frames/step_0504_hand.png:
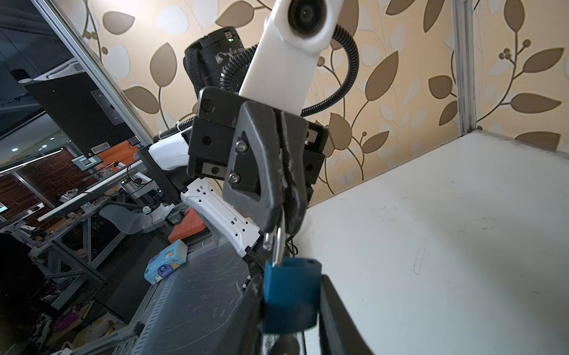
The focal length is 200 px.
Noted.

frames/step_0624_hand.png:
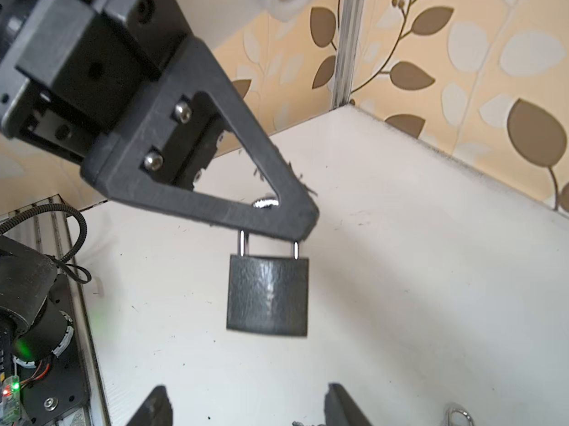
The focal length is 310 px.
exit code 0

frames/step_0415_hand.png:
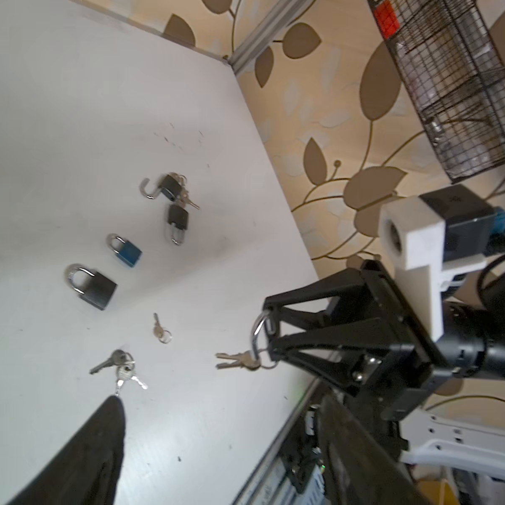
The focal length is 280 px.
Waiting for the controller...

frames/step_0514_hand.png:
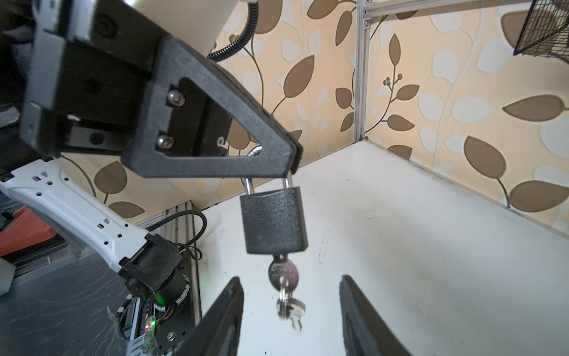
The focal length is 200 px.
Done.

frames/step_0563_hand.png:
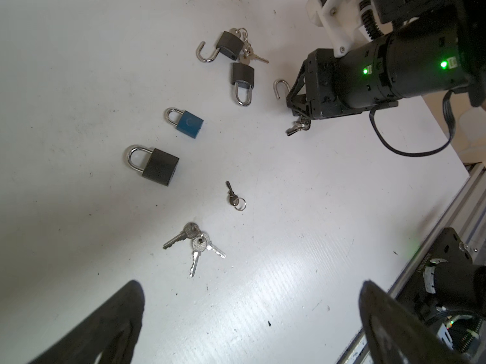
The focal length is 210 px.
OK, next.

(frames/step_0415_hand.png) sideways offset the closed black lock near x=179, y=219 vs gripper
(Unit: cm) left 6.3 centimetres
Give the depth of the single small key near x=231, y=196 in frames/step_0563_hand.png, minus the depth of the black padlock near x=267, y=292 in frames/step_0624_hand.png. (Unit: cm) 14.8 centimetres
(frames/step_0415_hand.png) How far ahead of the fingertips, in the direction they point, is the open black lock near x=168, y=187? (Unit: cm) 36.6 centimetres
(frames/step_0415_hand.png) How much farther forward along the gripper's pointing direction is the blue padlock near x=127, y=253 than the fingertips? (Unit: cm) 25.6 centimetres
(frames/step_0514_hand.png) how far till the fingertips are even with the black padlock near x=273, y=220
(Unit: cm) 1.3 centimetres
